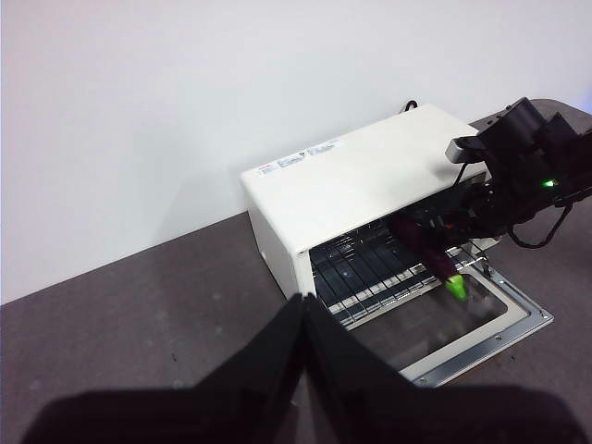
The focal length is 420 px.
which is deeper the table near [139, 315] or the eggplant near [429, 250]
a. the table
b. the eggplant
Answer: a
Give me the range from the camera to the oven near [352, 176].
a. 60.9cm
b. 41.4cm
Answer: a
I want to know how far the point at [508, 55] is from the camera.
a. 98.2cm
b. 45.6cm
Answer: a
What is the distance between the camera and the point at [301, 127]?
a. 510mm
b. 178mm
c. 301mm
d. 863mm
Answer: d
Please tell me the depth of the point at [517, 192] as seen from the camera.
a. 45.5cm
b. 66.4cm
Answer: a
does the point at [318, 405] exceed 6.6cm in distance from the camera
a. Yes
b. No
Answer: a
